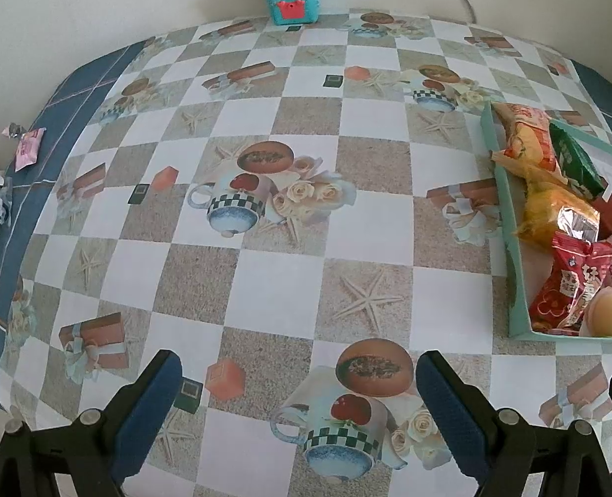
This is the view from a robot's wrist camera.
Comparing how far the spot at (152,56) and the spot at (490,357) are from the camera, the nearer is the spot at (490,357).
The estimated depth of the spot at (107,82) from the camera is 16.0in.
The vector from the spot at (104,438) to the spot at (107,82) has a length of 23.2in.
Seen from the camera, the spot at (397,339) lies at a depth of 7.7in.
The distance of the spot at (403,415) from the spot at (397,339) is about 2.1in.
